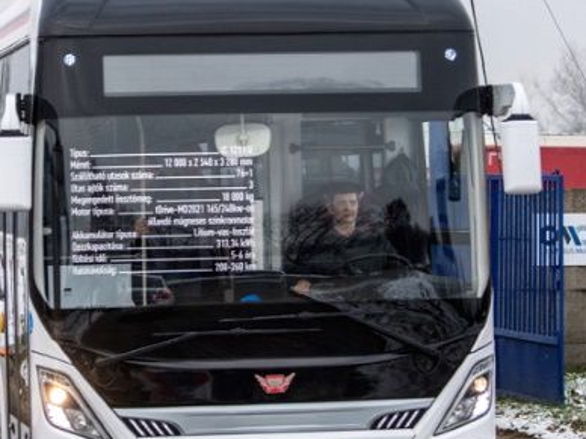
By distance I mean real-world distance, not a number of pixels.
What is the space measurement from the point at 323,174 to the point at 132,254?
3.54 ft

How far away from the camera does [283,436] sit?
10194 mm

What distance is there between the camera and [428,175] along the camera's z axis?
34.4 ft

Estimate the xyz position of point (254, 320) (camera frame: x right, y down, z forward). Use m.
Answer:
(-0.20, 0.52, 10.21)

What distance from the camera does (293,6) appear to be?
10.6 m

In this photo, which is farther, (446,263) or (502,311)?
(502,311)

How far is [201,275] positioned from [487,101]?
1.82m

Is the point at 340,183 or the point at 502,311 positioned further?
the point at 502,311

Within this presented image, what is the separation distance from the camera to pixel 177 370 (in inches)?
399

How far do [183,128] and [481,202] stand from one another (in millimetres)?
1645

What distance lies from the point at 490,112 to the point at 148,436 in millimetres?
2516

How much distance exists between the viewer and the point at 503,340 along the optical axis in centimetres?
1953

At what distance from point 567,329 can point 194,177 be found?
37.5 ft

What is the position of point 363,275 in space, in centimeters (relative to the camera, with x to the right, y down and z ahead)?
(37, 29, 1036)

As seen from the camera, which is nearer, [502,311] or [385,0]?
[385,0]

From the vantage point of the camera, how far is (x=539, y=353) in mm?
18437

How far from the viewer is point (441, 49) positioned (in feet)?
34.7

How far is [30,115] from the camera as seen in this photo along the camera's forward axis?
10299mm

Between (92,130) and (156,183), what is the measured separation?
1.41 ft

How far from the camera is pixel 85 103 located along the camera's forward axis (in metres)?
10.2

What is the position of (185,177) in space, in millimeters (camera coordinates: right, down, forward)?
(-556, -218, 10226)
